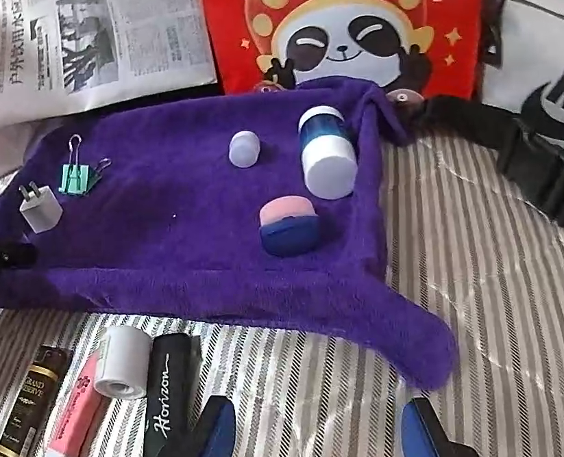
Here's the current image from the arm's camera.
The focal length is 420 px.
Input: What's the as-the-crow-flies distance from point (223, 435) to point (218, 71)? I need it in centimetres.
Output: around 34.5 centimetres
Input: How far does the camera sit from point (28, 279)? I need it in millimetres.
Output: around 241 millimetres
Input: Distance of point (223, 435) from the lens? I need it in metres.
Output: around 0.096 metres
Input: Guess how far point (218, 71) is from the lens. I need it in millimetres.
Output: around 374 millimetres
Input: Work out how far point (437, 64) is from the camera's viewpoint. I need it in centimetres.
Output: around 31.7 centimetres
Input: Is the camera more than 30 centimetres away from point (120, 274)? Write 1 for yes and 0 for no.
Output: 0
